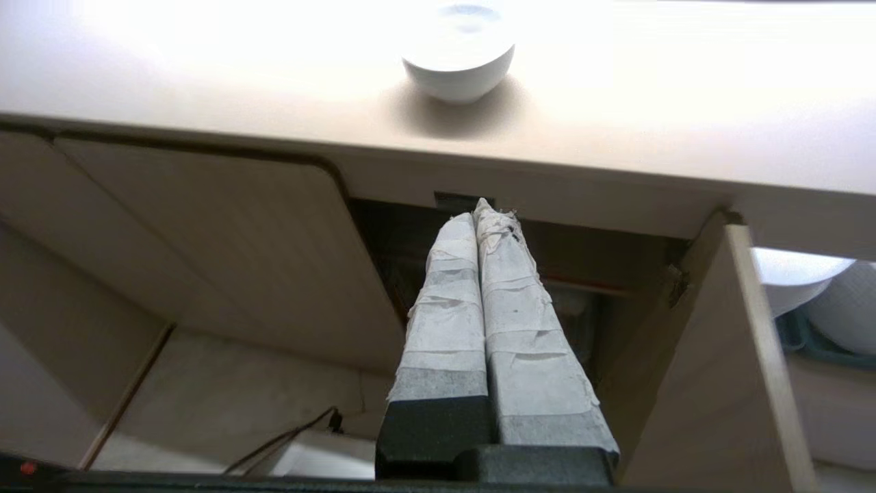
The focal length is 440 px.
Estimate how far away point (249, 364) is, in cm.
136.5
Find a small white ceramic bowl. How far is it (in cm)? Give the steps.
Pixel: (457, 55)
Edges: (402, 57), (513, 48)
Size in pixels = √((513 − 402)² + (57 − 48)²) = 111 px
Physical size ≈ 10.4 cm
Distance from the camera = focal length × physical size ÷ size in pixels = 440 × 10.4 ÷ 111 = 41.2 cm
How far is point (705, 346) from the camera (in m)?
0.423
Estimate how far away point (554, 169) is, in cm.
39.6
